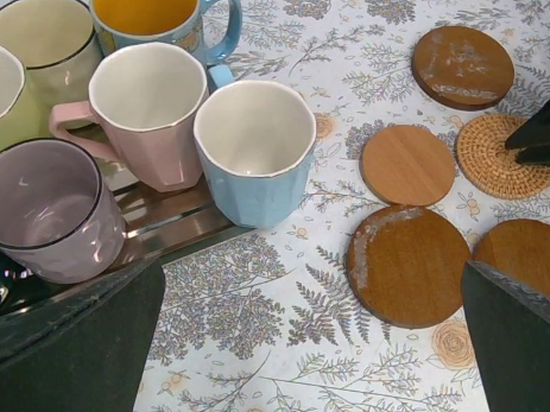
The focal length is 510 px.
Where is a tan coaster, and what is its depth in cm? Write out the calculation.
Pixel: (510, 179)
Edges: (478, 118), (524, 197)
Apparent size = sqrt((524 - 478)^2 + (197 - 118)^2) = 91 px
True size ≈ 9.4 cm
Distance from the camera = focal length * true size / apparent size = 510 * 9.4 / 91 = 52.7 cm
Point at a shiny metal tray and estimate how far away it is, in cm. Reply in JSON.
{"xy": [177, 223], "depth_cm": 44.0}
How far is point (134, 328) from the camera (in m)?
0.13
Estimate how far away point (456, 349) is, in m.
0.42
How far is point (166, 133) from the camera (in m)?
0.36
